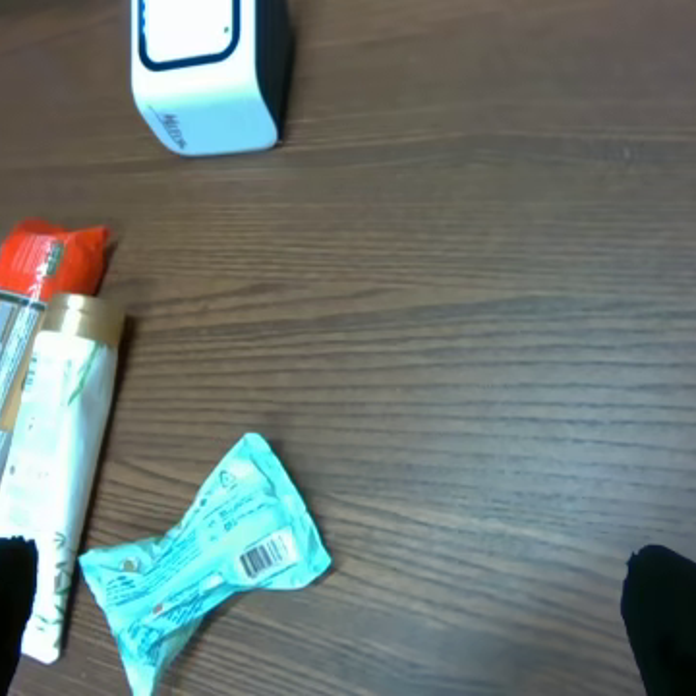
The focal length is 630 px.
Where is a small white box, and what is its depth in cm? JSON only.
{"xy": [211, 45], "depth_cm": 37.9}
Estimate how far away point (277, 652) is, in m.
0.328
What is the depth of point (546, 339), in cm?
33.0
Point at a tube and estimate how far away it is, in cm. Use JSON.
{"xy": [70, 377], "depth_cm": 37.4}
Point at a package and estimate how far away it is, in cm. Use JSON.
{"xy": [242, 544], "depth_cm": 31.7}
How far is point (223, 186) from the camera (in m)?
0.431
